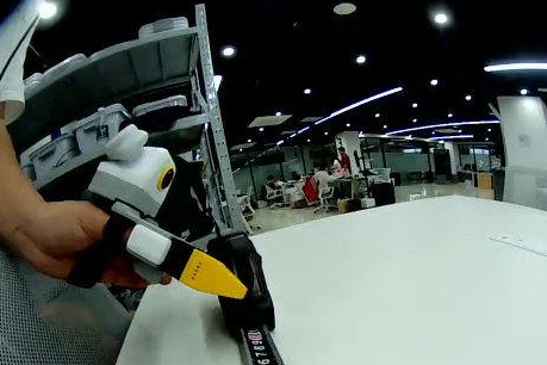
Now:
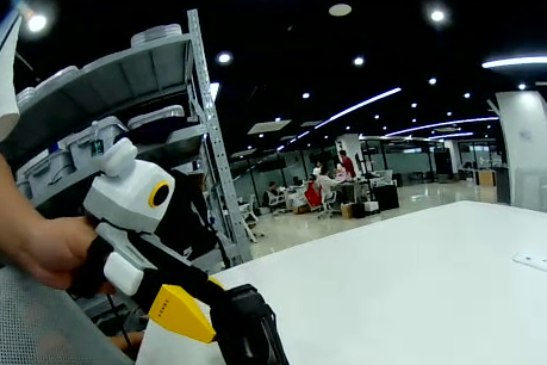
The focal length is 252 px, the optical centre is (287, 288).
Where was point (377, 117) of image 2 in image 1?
[377, 115]
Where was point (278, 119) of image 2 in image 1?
[278, 114]
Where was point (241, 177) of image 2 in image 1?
[240, 170]
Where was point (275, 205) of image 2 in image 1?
[273, 199]
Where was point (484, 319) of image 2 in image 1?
[454, 278]
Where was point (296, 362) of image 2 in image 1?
[278, 306]
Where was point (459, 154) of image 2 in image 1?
[458, 156]
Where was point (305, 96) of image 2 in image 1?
[307, 91]
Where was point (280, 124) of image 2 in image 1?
[281, 119]
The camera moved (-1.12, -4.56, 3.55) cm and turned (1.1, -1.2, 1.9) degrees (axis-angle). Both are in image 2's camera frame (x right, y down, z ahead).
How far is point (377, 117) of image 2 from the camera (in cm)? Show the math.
In image 1: (377, 115)
Lens distortion: too large to triangulate
Estimated depth ~ 491.7 cm
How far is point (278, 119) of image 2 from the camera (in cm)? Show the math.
In image 1: (278, 114)
Lens distortion: too large to triangulate
Estimated depth ~ 454.4 cm
